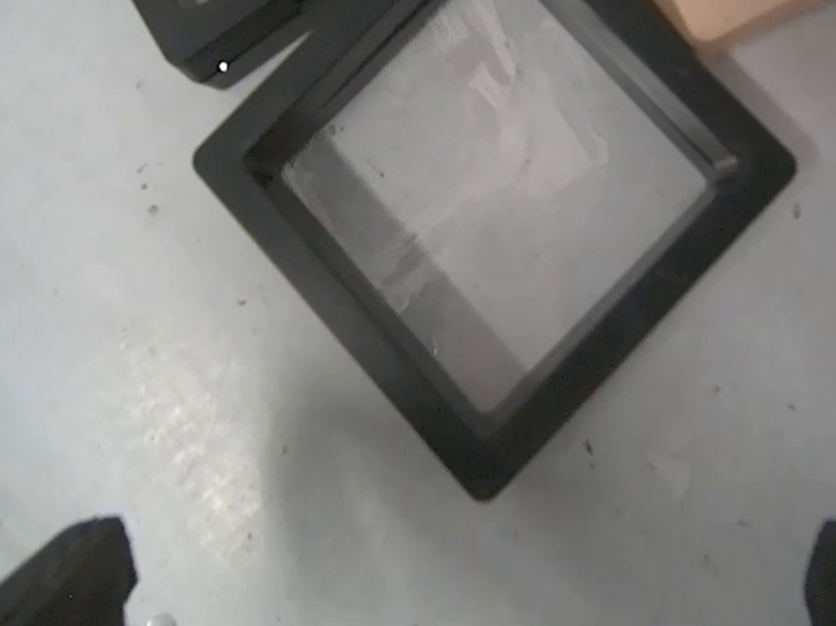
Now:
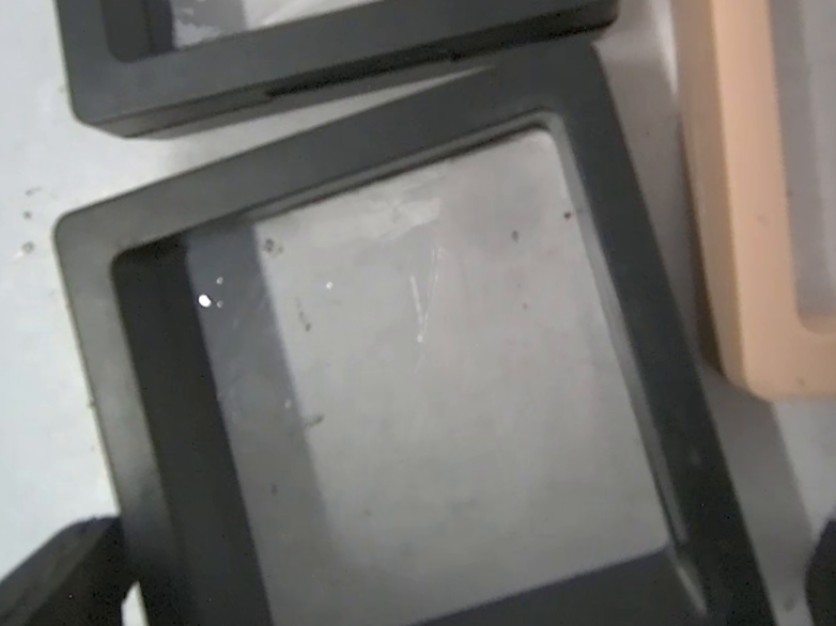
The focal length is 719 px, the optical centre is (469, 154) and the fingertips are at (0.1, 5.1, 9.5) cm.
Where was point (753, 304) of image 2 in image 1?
out of view
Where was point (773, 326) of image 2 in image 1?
out of view
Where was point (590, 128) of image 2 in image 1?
out of view
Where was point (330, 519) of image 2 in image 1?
[468, 300]
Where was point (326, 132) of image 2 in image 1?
[342, 12]
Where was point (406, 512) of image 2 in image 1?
[514, 270]
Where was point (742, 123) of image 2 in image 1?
out of view
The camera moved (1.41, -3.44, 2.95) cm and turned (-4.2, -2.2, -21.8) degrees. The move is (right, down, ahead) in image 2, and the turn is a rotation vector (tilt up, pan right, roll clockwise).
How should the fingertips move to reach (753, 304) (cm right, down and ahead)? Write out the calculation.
Match in image 1: out of view, so can't triangulate
Estimated depth ≈ 8.5 cm
Right of the camera = (x − centre x) × depth ÷ focal length = (753 − 469) × 8.5 ÷ 719 = 3.4 cm
Down from the camera = (y − centre y) × depth ÷ focal length = (304 − 154) × 8.5 ÷ 719 = 1.8 cm
Offset = (right, down, depth) − fingertips = (3.4, 1.8, 8.5) − (0.1, 5.1, 9.5) = (3.3, -3.3, -1.0) cm
Is that point where the fingertips would close? no
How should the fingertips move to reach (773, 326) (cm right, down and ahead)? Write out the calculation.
Match in image 1: out of view, so can't triangulate
Estimated depth ≈ 8.4 cm
Right of the camera = (x − centre x) × depth ÷ focal length = (773 − 469) × 8.4 ÷ 719 = 3.6 cm
Down from the camera = (y − centre y) × depth ÷ focal length = (326 − 154) × 8.4 ÷ 719 = 2.0 cm
Offset = (right, down, depth) − fingertips = (3.6, 2.0, 8.4) − (0.1, 5.1, 9.5) = (3.5, -3.1, -1.1) cm
Is that point where the fingertips would close? no
